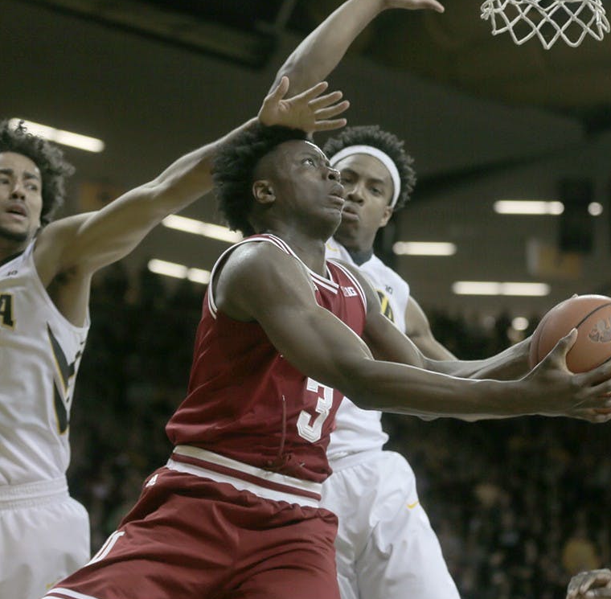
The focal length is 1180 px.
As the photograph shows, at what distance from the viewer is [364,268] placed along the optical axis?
15.7ft

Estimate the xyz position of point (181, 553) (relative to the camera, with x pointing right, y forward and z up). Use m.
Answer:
(-0.32, 3.03, -0.65)

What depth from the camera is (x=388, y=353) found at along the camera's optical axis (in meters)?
3.61

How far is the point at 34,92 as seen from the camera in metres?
11.6

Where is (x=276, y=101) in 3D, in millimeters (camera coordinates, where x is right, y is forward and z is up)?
(-89, 3555, 597)

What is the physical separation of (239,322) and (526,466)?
44.5ft

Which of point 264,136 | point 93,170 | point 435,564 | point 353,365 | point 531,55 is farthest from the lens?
point 93,170

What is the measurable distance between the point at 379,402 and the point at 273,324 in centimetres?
35

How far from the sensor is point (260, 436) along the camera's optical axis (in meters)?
3.20

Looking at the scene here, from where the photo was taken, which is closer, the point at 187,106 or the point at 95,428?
the point at 187,106

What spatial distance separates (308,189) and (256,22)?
768 cm

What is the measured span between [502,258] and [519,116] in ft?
14.5

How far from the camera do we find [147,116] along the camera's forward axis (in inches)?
483

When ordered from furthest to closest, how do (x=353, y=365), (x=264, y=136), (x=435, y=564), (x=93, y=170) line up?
(x=93, y=170)
(x=435, y=564)
(x=264, y=136)
(x=353, y=365)

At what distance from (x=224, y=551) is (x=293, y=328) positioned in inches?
24.5

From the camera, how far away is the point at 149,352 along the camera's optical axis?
1591cm

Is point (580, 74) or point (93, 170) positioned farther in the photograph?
point (93, 170)

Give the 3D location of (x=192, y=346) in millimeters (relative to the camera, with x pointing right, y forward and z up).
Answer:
(-1567, 16338, -647)

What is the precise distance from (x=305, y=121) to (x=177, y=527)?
1261 mm

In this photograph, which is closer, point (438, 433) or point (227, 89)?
point (227, 89)

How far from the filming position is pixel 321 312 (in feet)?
9.83

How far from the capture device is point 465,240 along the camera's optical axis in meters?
16.3

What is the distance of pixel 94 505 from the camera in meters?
12.6
